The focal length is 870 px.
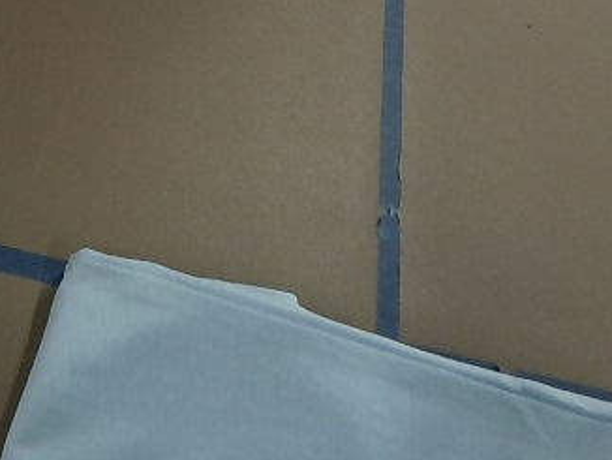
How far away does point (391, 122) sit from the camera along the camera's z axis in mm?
394

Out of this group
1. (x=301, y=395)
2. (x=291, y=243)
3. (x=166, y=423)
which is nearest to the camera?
(x=166, y=423)

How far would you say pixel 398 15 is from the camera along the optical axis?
424mm

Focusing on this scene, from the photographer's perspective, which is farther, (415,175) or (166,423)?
(415,175)

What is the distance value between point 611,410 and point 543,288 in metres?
0.06

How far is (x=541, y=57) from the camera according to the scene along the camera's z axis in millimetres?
448

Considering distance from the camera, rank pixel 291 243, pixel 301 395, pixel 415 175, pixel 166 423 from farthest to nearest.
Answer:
pixel 415 175 > pixel 291 243 > pixel 301 395 > pixel 166 423

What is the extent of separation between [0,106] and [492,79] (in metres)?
0.23

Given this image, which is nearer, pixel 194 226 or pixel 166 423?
pixel 166 423

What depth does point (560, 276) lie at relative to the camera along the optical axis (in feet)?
1.29

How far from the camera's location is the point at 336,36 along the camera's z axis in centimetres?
40.4

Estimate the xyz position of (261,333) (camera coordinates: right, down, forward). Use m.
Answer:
(-0.016, 0.038, 0.325)

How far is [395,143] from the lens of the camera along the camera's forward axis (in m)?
0.39

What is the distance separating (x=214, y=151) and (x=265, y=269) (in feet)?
0.18

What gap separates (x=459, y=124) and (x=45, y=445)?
23.3 cm

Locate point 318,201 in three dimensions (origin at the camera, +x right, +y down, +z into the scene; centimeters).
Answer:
(0.5, -1.2, 36.2)

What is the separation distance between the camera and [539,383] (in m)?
0.36

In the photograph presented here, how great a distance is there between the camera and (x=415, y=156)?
39.1cm

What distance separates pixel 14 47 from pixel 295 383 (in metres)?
0.17

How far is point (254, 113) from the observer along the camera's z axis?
36.9cm

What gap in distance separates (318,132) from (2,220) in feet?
0.46

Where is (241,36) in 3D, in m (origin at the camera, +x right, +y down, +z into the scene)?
(-0.028, -0.085, 0.383)

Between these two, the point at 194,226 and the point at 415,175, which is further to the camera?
the point at 415,175
